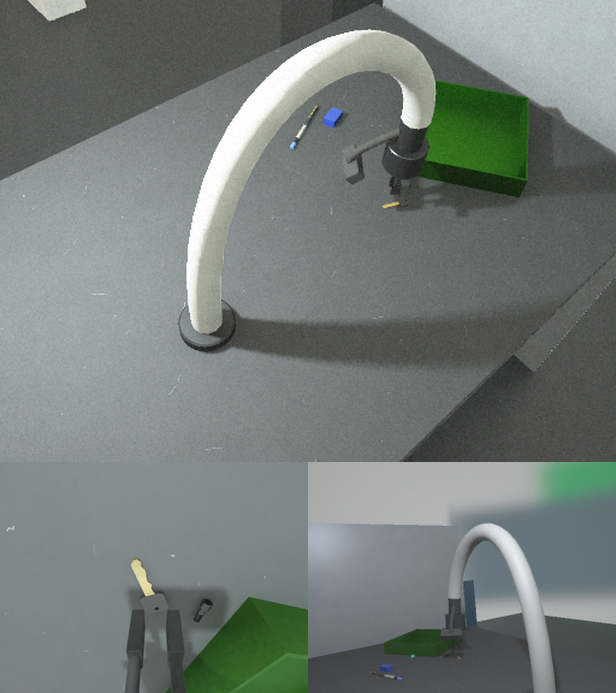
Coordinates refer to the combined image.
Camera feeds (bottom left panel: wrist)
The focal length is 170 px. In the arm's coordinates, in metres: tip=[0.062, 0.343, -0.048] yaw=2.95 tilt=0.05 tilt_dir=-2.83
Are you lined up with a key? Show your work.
Key: at (150, 595)
Spot straight below the gripper: (153, 579)
Error right in the picture ≈ -0.004 m
Error up in the picture ≈ -0.013 m
Picture right, in the arm's axes = (cos(yaw), sin(yaw)) = (cos(2.95), sin(2.95)) = (-0.982, 0.190)
Picture up, in the arm's axes = (-sin(yaw), cos(yaw)) = (-0.190, -0.982)
Move = error right × picture right + error up × picture up = -0.004 × (-0.982, 0.190) + (-0.013) × (-0.190, -0.982) = (0.006, 0.012) m
Goal = tip + move = (0.062, 0.343) + (0.006, 0.012) = (0.068, 0.355) m
Distance to move = √(0.006² + 0.012²) = 0.013 m
Lined up (within 0.02 m)? 0.013 < 0.02, so yes
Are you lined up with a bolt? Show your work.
Bolt: at (204, 608)
Spot straight below the gripper: (153, 579)
Error right in the picture ≈ 0.040 m
Error up in the picture ≈ -0.024 m
Picture right, in the arm's axes = (cos(yaw), sin(yaw)) = (cos(2.95), sin(2.95)) = (-0.982, 0.190)
Picture up, in the arm's axes = (-sin(yaw), cos(yaw)) = (-0.190, -0.982)
Move = error right × picture right + error up × picture up = 0.040 × (-0.982, 0.190) + (-0.024) × (-0.190, -0.982) = (-0.035, 0.031) m
Goal = tip + move = (0.062, 0.343) + (-0.035, 0.031) = (0.027, 0.374) m
Distance to move = √((-0.035)² + 0.031²) = 0.047 m
Lined up (within 0.02 m)? 0.047 ≥ 0.02, so no
